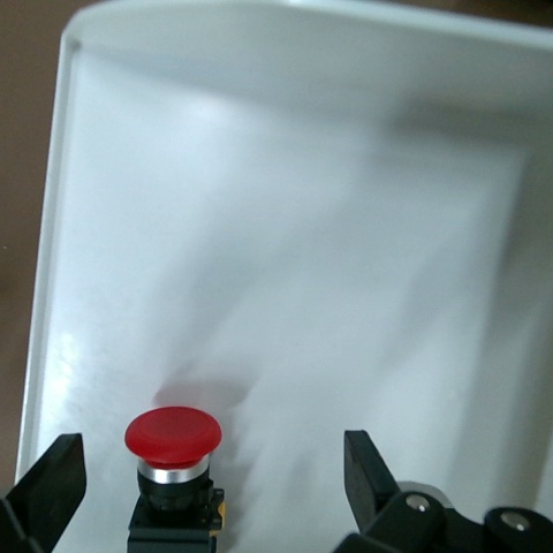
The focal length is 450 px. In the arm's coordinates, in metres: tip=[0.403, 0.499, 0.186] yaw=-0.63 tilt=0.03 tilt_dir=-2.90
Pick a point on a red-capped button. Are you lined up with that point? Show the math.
Red-capped button: at (169, 437)
Going straight down, the gripper lands at: (221, 390)
Error right in the picture ≈ -0.021 m
Error up in the picture ≈ -0.010 m
Picture right, in the arm's axes = (cos(yaw), sin(yaw)) = (cos(-0.63), sin(-0.63)) = (0.808, -0.589)
Picture up, in the arm's axes = (-sin(yaw), cos(yaw)) = (0.589, 0.808)
Move = error right × picture right + error up × picture up = -0.021 × (0.808, -0.589) + (-0.010) × (0.589, 0.808) = (-0.023, 0.004) m
Goal = tip + move = (0.403, 0.499) + (-0.023, 0.004) = (0.380, 0.503) m
Length of the move = √((-0.023)² + 0.004²) = 0.023 m
Lined up (within 0.02 m)? 0.023 ≥ 0.02, so no
